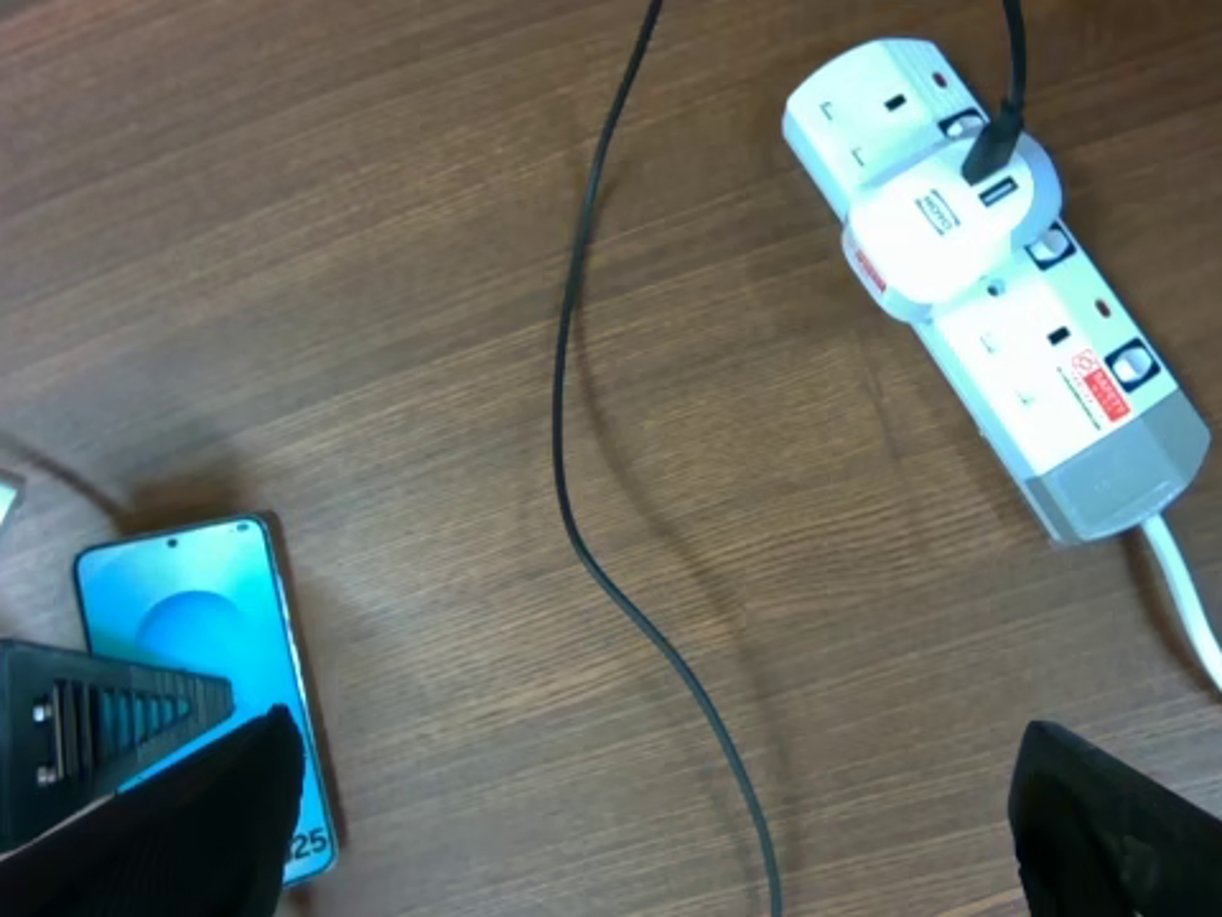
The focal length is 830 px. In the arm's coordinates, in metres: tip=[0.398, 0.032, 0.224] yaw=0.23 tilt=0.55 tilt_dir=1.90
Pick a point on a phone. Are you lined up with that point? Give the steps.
Phone: pixel (182, 589)
Going straight down, the gripper lands at: (696, 616)
Error right in the picture ≈ -0.213 m
Error up in the picture ≈ 0.009 m
Picture right, in the arm's axes = (cos(yaw), sin(yaw)) = (cos(0.23), sin(0.23)) = (0.974, 0.228)
Picture up, in the arm's axes = (-sin(yaw), cos(yaw)) = (-0.228, 0.974)
Move = error right × picture right + error up × picture up = -0.213 × (0.974, 0.228) + 0.009 × (-0.228, 0.974) = (-0.210, -0.040) m
Goal = tip + move = (0.398, 0.032) + (-0.210, -0.040) = (0.188, -0.008) m
Distance to move = √((-0.210)² + (-0.040)²) = 0.214 m
Lined up (within 0.02 m)? 0.214 ≥ 0.02, so no
